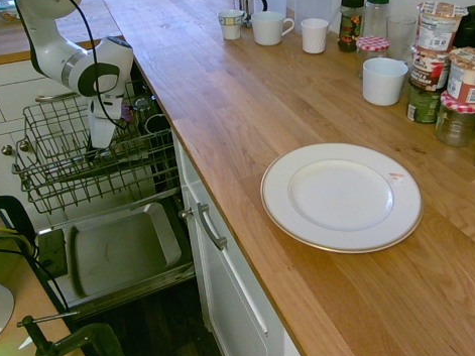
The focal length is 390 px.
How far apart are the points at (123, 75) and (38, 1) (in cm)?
30.6
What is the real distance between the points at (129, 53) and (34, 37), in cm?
19.9
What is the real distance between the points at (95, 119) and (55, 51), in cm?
17.4
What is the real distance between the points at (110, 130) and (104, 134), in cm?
1.7
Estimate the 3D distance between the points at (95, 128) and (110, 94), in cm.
9.2
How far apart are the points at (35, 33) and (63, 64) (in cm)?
7.8
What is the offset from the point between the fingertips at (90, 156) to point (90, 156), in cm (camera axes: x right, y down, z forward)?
0.6, -0.1, -1.1
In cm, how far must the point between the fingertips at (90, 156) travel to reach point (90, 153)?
2.2
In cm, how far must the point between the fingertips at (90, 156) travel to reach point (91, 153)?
2.2
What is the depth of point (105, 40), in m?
0.911
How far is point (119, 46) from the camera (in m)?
0.917
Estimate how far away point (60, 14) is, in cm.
70.0
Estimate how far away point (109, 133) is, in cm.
95.2
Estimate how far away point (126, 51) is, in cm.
93.3
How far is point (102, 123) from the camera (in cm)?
93.8
